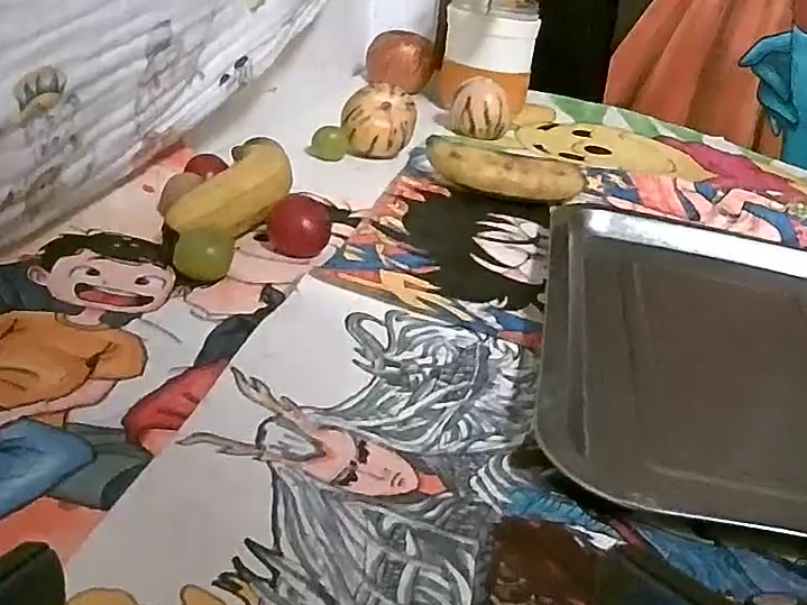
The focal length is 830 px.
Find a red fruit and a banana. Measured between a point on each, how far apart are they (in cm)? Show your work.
Red fruit: at (299, 227), depth ~ 40.5 cm
Banana: at (474, 166), depth ~ 51.0 cm
Offset in the image plane ~ 12.0 cm
Depth offset = 51.0 - 40.5 = 10.5 cm
Total distance = sqrt(offset in the image plane**2 + depth offset**2) = sqrt(12.0**2 + 10.5**2) = 15.9 cm
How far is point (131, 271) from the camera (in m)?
0.38
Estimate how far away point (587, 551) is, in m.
0.23
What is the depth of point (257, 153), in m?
0.46
